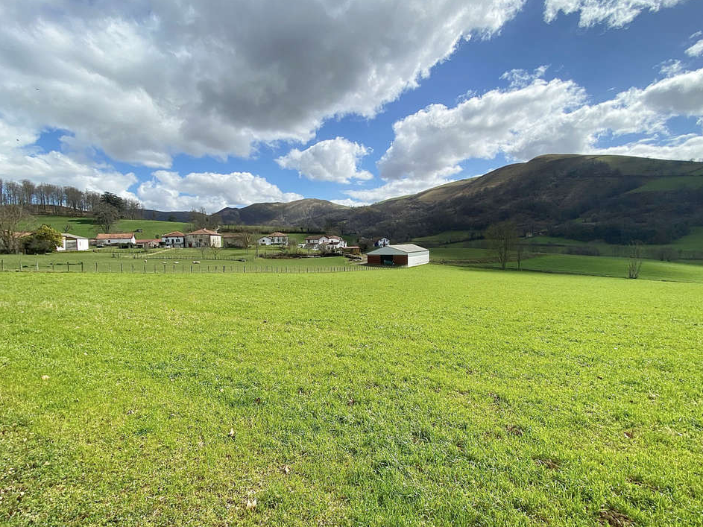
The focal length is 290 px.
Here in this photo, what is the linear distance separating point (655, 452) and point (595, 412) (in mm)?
1300

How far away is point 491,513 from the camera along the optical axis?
12.8 feet

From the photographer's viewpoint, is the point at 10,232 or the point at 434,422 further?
the point at 10,232

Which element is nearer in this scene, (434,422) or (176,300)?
(434,422)

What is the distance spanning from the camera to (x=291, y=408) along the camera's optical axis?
20.5 feet

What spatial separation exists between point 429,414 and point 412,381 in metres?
1.53

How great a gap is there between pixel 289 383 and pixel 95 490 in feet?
13.1

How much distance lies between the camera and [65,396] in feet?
19.7

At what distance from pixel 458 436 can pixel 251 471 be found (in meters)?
3.69

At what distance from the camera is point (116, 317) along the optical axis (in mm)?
12066

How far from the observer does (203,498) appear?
392cm

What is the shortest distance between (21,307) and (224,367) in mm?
11311

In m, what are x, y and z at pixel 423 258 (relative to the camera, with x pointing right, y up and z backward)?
(15.41, 1.00, -63.89)

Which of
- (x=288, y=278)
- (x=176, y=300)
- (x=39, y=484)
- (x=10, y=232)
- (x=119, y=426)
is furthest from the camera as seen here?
(x=10, y=232)

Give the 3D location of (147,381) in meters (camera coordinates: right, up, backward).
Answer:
(-5.12, -2.96, -7.07)

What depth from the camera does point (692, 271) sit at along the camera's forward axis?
49987 millimetres

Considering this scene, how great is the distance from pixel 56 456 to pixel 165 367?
346 cm

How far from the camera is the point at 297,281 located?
2878 centimetres

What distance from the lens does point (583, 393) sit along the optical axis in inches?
290

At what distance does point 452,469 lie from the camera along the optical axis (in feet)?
15.4

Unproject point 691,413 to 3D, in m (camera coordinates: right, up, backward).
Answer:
(7.30, -3.25, -6.56)

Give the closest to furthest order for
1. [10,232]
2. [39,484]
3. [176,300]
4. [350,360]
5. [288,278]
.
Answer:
1. [39,484]
2. [350,360]
3. [176,300]
4. [288,278]
5. [10,232]
